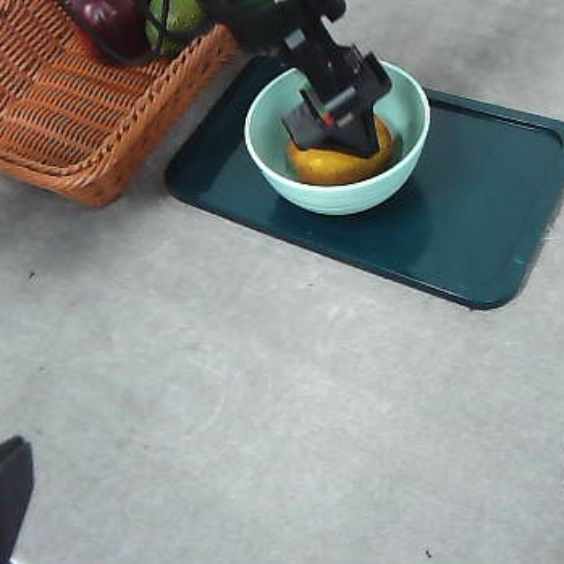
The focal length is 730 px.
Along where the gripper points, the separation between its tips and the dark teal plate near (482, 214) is 36.4 cm.
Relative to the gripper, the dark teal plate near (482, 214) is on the right.
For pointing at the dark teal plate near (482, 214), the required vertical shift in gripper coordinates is down.
